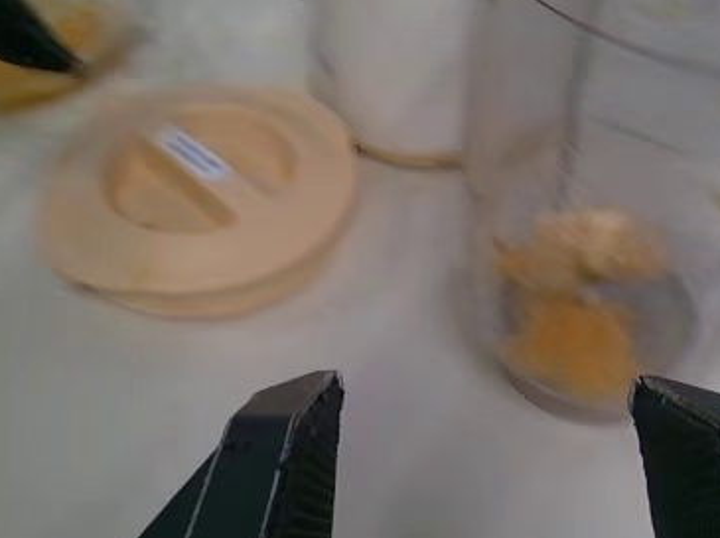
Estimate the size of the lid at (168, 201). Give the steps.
Real size ≈ 12.5 cm
Edge pixels: (42, 201), (354, 201)
Size in pixels = 354 − 42 = 312 px
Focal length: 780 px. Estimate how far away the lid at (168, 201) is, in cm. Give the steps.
Depth = focal length × real size ÷ size in pixels = 780 × 12.5 ÷ 312 = 31.2 cm
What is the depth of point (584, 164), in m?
0.194
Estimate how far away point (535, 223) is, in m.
0.226
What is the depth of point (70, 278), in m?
0.314
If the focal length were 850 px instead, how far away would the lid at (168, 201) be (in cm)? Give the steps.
Depth = focal length × real size ÷ size in pixels = 850 × 12.5 ÷ 312 = 34.1 cm
